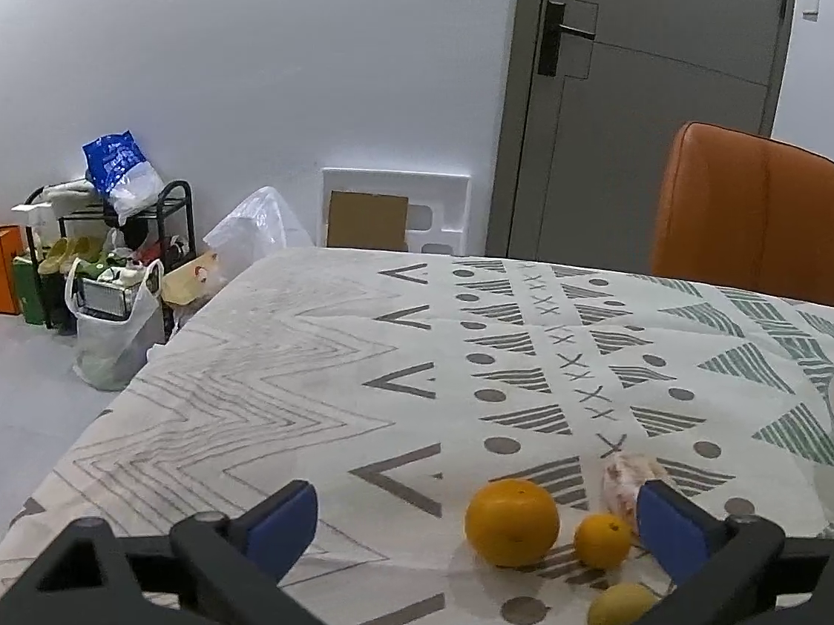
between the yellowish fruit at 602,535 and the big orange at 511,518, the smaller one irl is the yellowish fruit.
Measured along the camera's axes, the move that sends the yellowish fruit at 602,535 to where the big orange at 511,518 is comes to 3.9 cm left, 1.1 cm up and 0.8 cm back.
